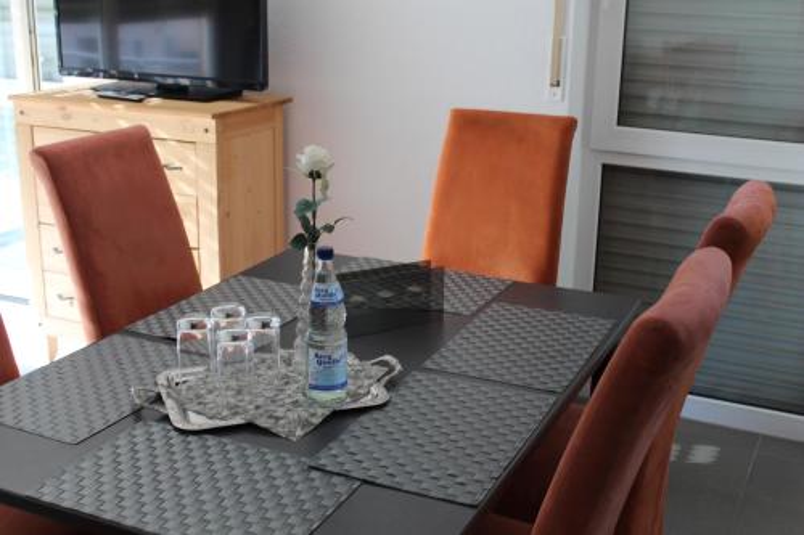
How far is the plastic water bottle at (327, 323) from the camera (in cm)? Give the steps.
Endpoints: (330, 246), (327, 402)
Actual span ≈ 27.3 cm
Apparent span = √((330 - 327)² + (402 - 246)²) = 156 px
Focal length ≈ 1000 px
Distance = focal length × actual span / apparent span = 1000 × 27.3 / 156 = 175.0 cm
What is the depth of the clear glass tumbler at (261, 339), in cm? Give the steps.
Endpoints: (263, 312), (264, 372)
Actual span ≈ 11.9 cm
Apparent span = √((264 - 263)² + (372 - 312)²) = 60 px
Distance = focal length × actual span / apparent span = 1000 × 11.9 / 60 = 198.3 cm
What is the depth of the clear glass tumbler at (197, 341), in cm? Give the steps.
Endpoints: (195, 313), (195, 368)
Actual span ≈ 10.9 cm
Apparent span = 368 - 313 = 55 px
Distance = focal length × actual span / apparent span = 1000 × 10.9 / 55 = 198.2 cm
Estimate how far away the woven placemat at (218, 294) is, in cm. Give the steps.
Endpoints: (127, 328), (296, 302)
Actual span ≈ 39.5 cm
Apparent span = √((296 - 127)² + (328 - 302)²) = 171 px
Distance = focal length × actual span / apparent span = 1000 × 39.5 / 171 = 231.0 cm
